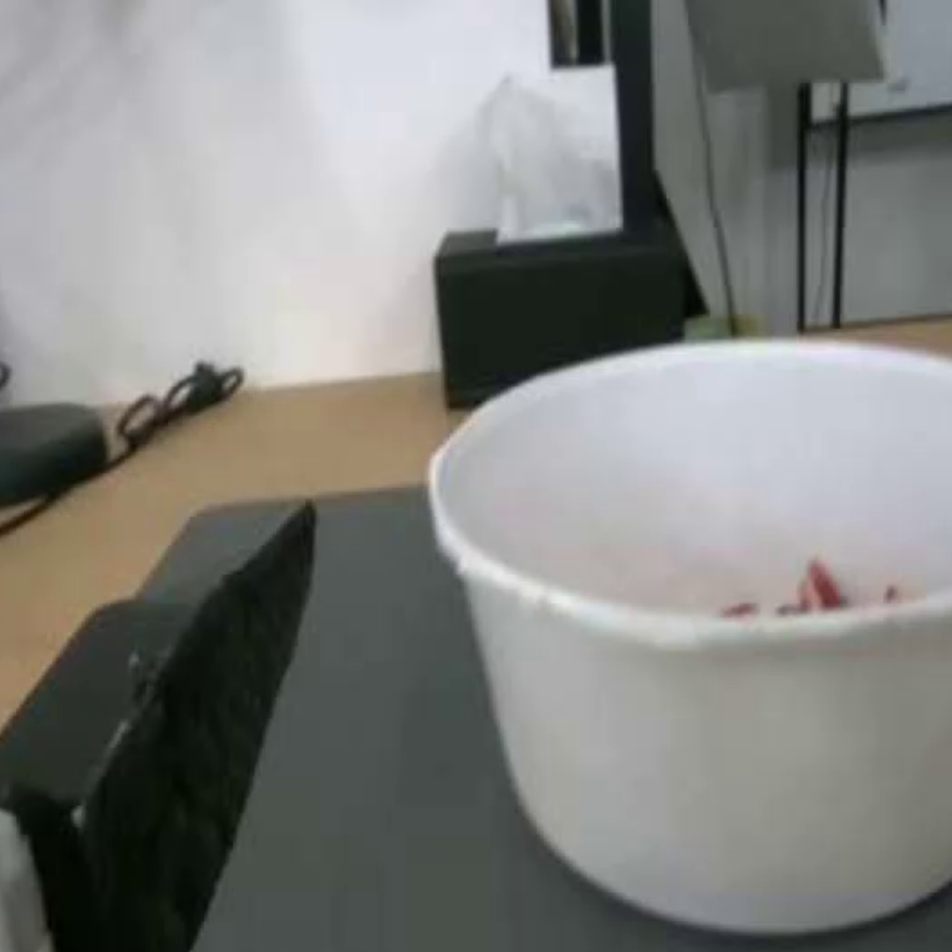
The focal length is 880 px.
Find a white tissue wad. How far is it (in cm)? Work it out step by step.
Location: (553, 123)
Opposite edges: (495, 159), (619, 148)
Apparent size = sqrt((619 - 495)**2 + (159 - 148)**2) = 124 px
Actual size ~ 10.2 cm
Distance from the camera = focal length * actual size / apparent size = 880 * 10.2 / 124 = 72.4 cm
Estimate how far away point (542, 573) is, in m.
0.362
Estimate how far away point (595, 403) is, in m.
0.397
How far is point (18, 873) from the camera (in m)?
0.073
